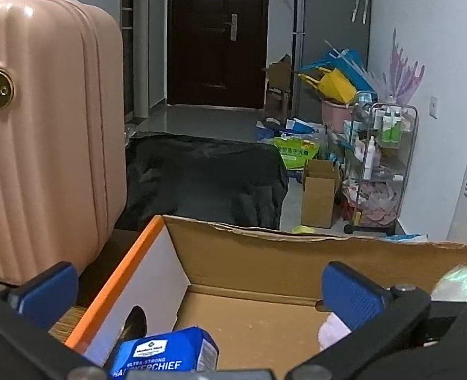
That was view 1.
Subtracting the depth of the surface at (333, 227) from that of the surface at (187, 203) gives -33.6 inches.
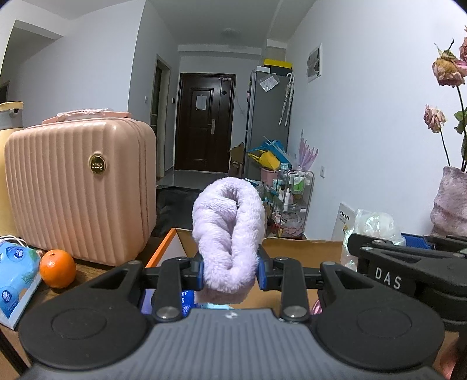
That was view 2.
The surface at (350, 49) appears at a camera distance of 43.4 inches.
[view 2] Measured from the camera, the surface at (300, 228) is 78.3 inches away.
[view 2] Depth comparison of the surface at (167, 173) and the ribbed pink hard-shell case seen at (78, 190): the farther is the surface at (167, 173).
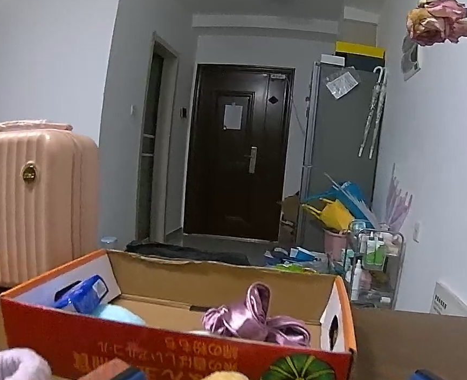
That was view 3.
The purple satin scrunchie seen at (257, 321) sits 12.9 inches from the camera.
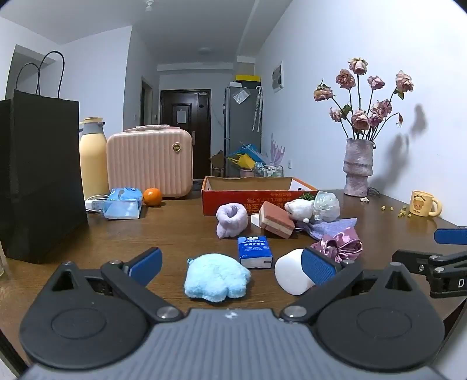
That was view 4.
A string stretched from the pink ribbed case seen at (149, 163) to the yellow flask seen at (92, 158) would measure 8.8 inches.
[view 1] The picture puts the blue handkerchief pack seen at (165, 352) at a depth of 7.1 inches.
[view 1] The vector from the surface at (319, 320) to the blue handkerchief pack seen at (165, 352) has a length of 6.2 inches.
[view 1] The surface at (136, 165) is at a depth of 44.2 inches.
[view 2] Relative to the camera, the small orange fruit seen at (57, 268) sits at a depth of 8.9 inches.
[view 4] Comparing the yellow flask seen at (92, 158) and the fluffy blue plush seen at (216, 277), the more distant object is the yellow flask.
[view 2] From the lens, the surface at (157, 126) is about 141.2 inches away.
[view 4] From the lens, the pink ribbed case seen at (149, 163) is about 27.0 inches away.
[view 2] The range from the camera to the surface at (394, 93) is 29.6 inches.
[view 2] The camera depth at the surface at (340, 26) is 45.3 inches.
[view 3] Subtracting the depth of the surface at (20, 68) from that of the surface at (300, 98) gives 73.8 inches.
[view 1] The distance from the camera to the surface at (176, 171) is 43.7 inches.
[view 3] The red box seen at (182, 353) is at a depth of 11.5 inches.
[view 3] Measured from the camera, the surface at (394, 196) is 88.3 inches away.
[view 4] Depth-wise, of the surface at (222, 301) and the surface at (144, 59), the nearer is the surface at (222, 301).
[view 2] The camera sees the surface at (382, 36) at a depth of 28.6 inches.
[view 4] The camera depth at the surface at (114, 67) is 91.0 inches.
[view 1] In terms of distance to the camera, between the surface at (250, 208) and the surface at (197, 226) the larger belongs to the surface at (250, 208).
